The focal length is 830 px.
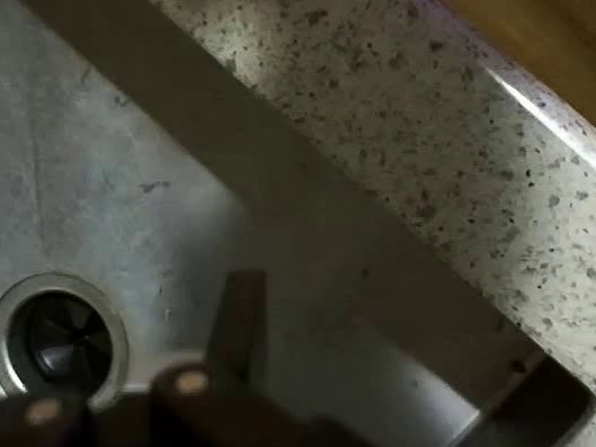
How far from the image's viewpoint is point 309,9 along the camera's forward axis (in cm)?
38.7

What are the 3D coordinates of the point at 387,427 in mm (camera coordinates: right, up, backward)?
(61, -140, -566)

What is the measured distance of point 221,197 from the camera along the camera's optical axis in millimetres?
577

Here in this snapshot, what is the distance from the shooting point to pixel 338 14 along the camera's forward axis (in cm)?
38.5

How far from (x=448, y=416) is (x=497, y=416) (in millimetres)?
39

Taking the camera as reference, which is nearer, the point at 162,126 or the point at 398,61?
the point at 398,61

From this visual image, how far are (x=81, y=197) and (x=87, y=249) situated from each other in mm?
38

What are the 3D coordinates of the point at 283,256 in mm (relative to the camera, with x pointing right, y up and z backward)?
(-10, -23, -572)

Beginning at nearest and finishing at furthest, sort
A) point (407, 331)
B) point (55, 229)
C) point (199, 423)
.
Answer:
point (199, 423)
point (407, 331)
point (55, 229)

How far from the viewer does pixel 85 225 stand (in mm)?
604

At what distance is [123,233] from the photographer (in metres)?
0.598

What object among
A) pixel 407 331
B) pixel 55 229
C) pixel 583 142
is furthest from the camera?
pixel 55 229

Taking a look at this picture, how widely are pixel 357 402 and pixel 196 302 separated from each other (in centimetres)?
13.4

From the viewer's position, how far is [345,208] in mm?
557

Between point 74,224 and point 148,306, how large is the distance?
80 mm

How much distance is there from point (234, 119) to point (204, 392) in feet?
1.516

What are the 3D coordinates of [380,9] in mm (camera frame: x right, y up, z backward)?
(38, 99, -380)

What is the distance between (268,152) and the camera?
56.4 cm

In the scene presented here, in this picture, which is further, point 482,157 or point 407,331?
point 407,331

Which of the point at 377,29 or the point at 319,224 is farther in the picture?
the point at 319,224

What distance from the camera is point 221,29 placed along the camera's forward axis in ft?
1.307

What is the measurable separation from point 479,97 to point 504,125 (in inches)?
0.68

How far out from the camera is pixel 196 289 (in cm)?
59.1
